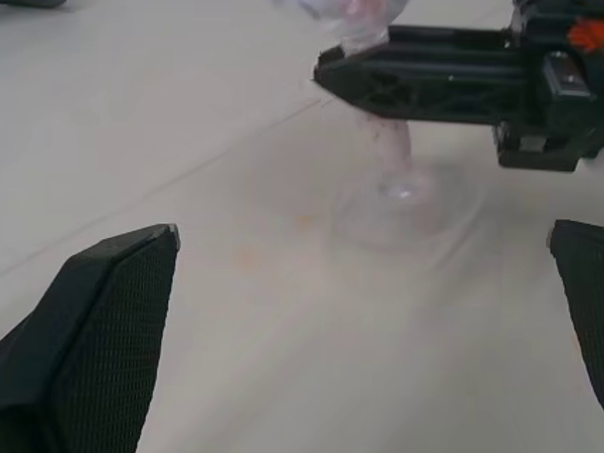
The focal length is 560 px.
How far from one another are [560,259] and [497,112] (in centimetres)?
9.9

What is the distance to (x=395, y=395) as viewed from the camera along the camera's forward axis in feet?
0.684

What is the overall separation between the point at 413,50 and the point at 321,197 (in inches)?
4.60

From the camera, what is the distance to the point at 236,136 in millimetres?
341

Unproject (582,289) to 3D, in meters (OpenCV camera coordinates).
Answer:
(0.047, 0.011, 0.092)

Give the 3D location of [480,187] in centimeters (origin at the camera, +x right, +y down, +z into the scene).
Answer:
(9.4, -2.0, 29.0)

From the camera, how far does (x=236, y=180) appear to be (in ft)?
1.011

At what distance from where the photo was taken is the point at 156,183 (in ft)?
1.017

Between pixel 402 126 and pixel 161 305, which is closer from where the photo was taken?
pixel 161 305

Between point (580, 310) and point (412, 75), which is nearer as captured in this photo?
point (580, 310)

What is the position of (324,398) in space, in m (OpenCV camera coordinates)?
(0.009, 0.064, 0.210)

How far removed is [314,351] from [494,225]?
4.42 inches

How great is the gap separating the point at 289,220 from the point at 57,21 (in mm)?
342

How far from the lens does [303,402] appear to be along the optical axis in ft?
0.685

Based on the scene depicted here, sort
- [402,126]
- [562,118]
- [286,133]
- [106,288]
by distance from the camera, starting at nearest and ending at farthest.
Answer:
[106,288]
[562,118]
[402,126]
[286,133]

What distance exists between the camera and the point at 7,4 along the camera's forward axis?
504 mm

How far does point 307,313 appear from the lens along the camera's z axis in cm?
24.0

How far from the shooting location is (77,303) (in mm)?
70

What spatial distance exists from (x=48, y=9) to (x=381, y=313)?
45.0 centimetres

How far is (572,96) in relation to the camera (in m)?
0.165

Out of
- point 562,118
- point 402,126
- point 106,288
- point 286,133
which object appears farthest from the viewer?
point 286,133

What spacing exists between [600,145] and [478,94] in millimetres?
44

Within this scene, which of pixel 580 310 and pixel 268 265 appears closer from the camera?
pixel 580 310
